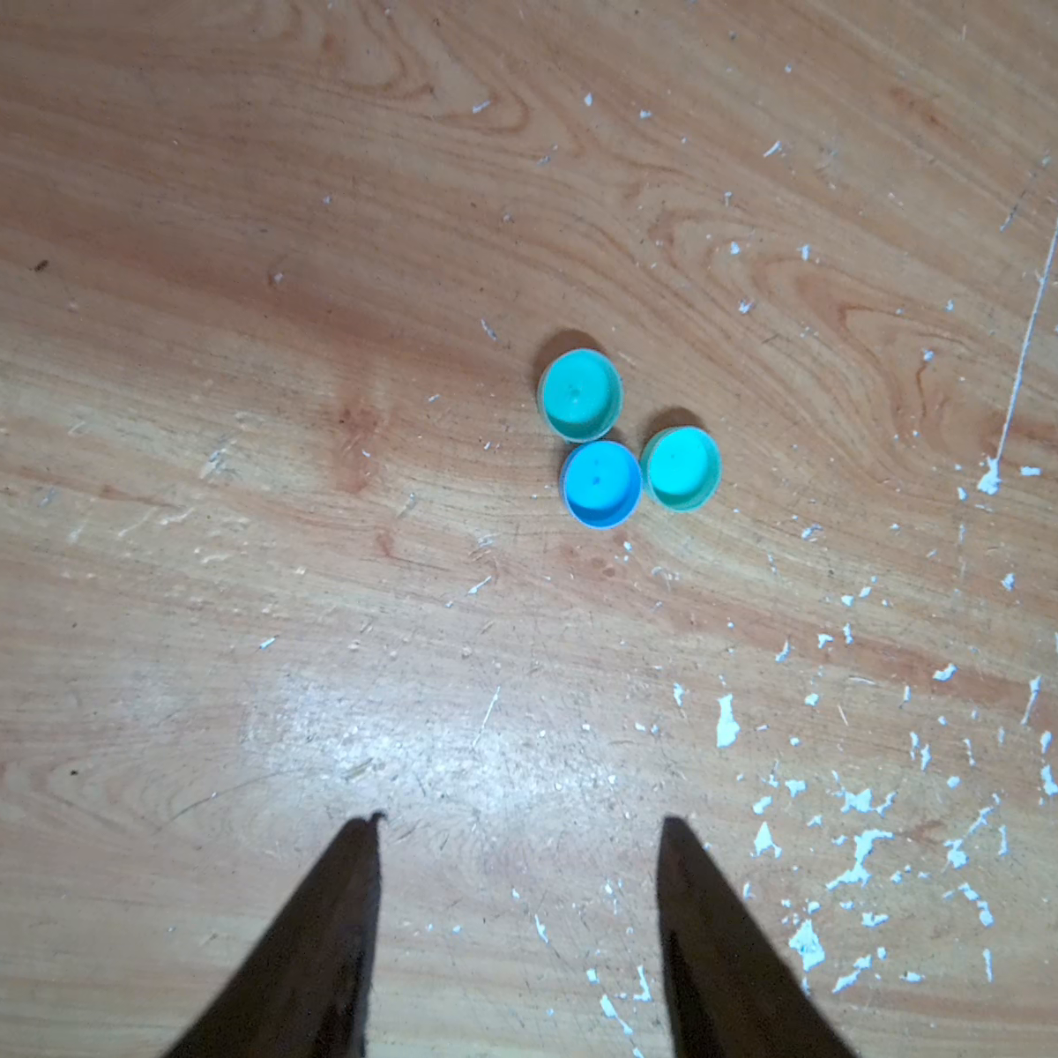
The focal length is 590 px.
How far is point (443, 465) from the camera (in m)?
0.185
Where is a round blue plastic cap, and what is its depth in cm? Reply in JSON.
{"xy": [599, 475], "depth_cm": 19.5}
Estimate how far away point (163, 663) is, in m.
0.175
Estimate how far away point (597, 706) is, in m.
0.211
